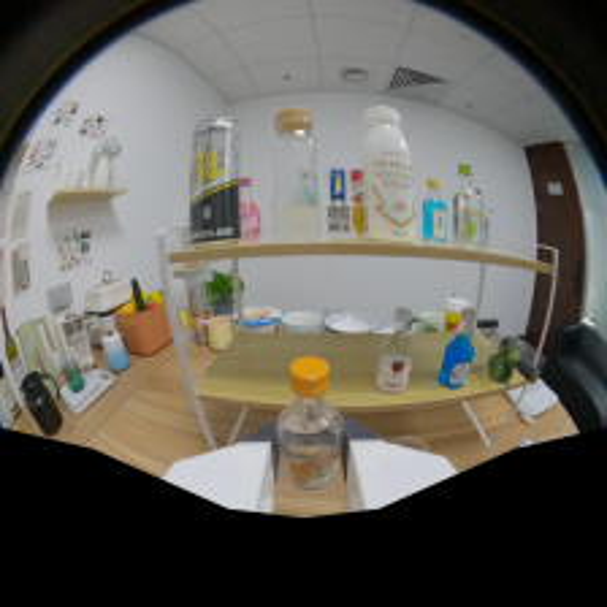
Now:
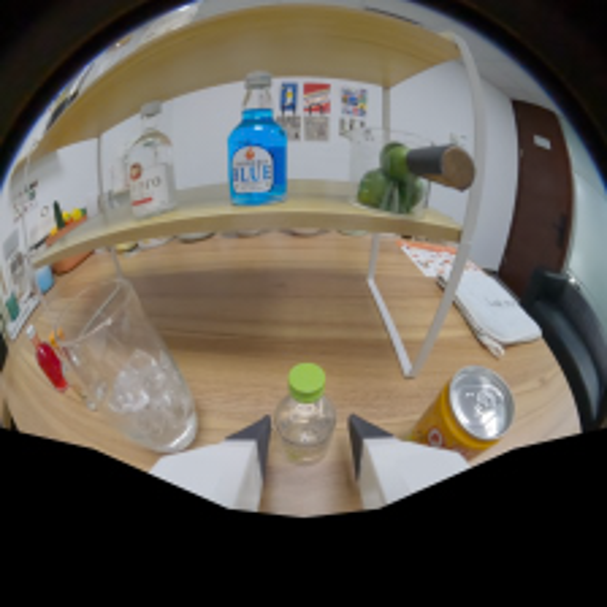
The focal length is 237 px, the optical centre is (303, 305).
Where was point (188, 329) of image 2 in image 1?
hidden
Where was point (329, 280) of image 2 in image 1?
hidden
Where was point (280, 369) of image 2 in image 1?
hidden
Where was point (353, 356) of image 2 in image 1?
[461, 444]
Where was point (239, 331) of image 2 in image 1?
hidden
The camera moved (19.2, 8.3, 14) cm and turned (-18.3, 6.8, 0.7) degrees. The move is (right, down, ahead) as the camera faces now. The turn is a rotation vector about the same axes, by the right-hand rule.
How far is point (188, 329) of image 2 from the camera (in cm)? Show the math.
Same point in image 1: hidden, so can't triangulate
Estimated depth ≈ 27.8 cm
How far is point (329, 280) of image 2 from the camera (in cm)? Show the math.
Same point in image 1: hidden, so can't triangulate
Estimated depth ≈ 38.3 cm
